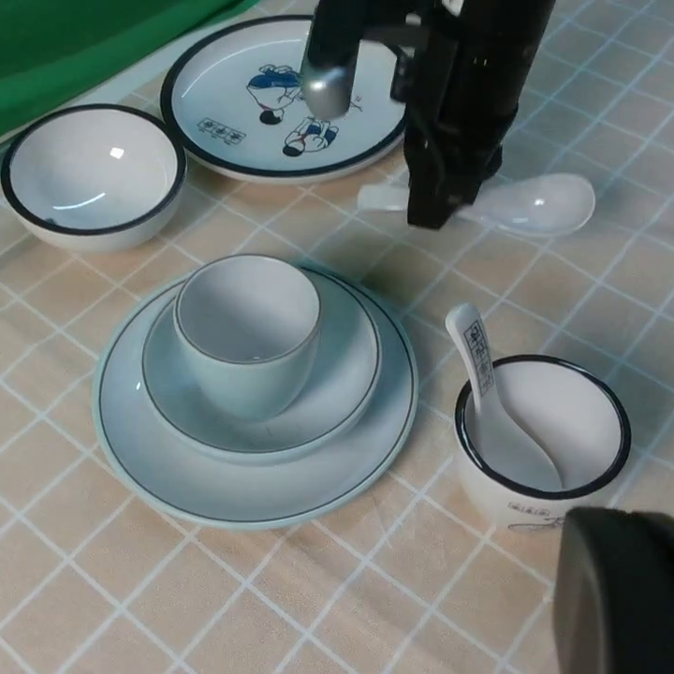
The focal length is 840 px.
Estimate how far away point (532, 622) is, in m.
0.41
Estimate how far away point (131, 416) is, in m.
0.46
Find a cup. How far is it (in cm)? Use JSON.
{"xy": [247, 305], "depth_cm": 43.4}
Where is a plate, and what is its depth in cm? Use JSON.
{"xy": [239, 118], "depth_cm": 63.0}
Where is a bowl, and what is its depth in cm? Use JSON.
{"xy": [93, 174], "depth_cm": 56.1}
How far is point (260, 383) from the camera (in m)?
0.41
